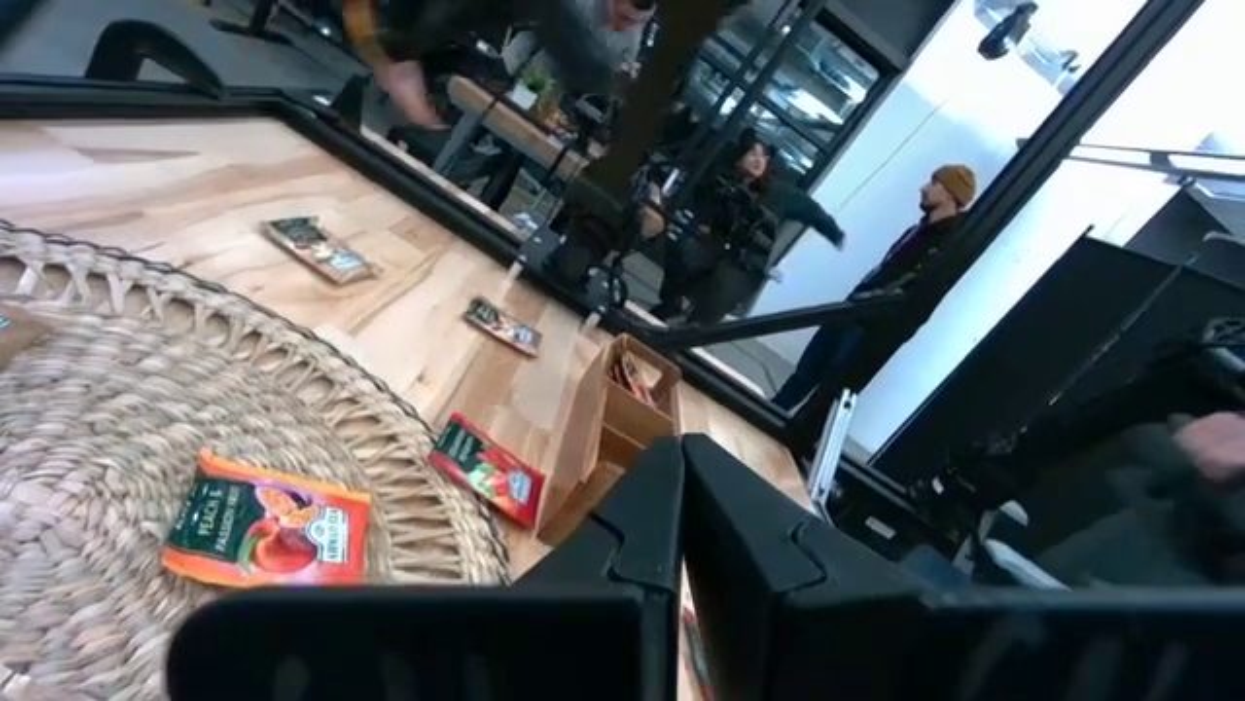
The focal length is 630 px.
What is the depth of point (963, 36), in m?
2.981
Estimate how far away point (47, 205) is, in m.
0.352
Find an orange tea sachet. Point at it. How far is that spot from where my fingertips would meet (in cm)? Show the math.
Where the fingertips would meet: at (685, 466), depth ≈ 11.0 cm
Orange tea sachet: at (269, 526), depth ≈ 25.8 cm
Ahead = object depth - fingertip depth = 25.8 - 11.0 = 14.8 cm
Right of the fingertips ≈ -15.8 cm
Down from the fingertips ≈ 5.1 cm
Distance = √(ahead² + right² + down²) = √(14.8² + (-15.8)² + 5.1²) = 22.2 cm
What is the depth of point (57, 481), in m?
0.225
